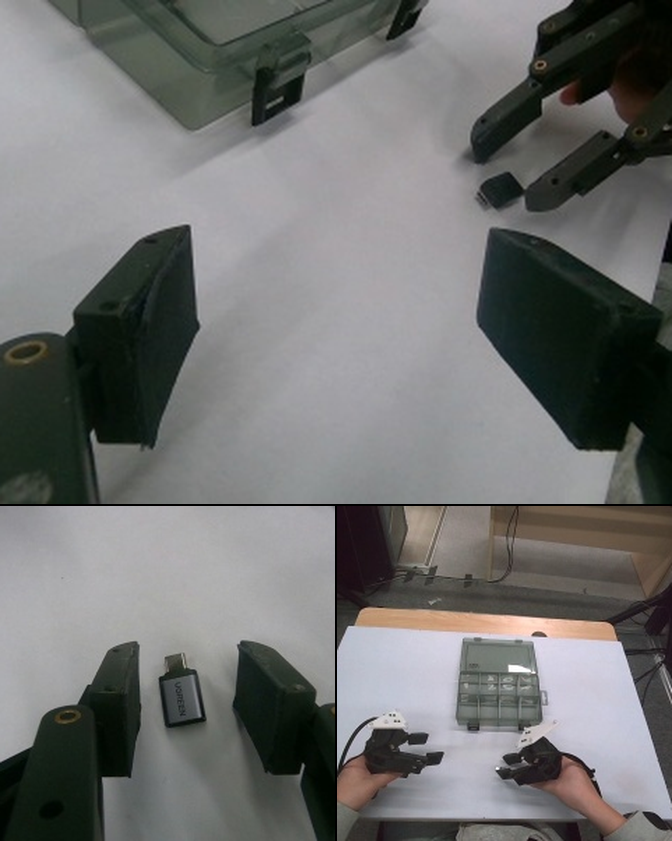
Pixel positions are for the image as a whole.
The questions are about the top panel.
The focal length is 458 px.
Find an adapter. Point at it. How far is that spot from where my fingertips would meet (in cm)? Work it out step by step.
Where the fingertips would meet: pixel (332, 260), depth ≈ 11.2 cm
Adapter: pixel (498, 189), depth ≈ 21.5 cm
Forward = object depth − fingertip depth = 21.5 − 11.2 = 10.3 cm
Right of the fingertips ≈ 8.8 cm
Down from the fingertips ≈ -3.2 cm
Distance = √(forward² + right² + down²) = √(10.3² + 8.8² + (-3.2)²) = 13.9 cm
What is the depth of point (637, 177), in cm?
28.5
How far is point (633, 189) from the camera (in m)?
0.276
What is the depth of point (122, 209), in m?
0.151
